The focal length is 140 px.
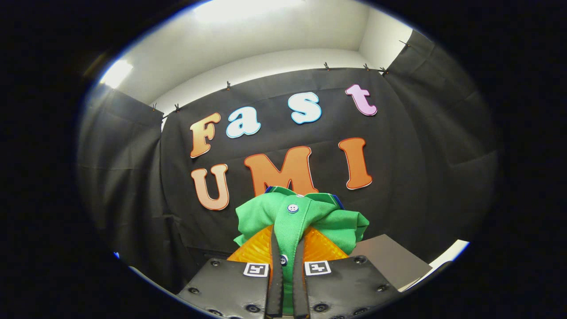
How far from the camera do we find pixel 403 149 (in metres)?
0.745

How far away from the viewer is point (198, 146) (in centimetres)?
90.3

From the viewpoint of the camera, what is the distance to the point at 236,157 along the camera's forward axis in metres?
0.844

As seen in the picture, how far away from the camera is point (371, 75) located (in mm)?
903

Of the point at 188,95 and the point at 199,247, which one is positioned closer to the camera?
the point at 199,247

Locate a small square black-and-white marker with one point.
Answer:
[256,269]

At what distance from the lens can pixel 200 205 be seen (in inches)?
32.53

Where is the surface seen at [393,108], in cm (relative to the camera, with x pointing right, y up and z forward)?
(82.4, 47.4, 80.4)

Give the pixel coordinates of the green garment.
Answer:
[301,221]

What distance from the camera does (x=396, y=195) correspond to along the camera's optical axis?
706 mm

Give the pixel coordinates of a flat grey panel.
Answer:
(390,259)

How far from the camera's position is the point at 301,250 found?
0.085 metres

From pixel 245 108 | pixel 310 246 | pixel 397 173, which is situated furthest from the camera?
pixel 245 108

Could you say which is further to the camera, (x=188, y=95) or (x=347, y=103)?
(x=188, y=95)

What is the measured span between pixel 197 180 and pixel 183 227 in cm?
46.8

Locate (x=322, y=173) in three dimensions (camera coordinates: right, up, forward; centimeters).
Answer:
(19.4, -7.6, 78.2)

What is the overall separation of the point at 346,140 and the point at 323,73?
71.6 cm

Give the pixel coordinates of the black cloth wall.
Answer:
(133, 177)

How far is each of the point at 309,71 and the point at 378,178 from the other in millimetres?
1076

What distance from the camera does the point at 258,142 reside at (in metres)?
0.849

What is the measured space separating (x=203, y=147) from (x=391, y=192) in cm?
132.8
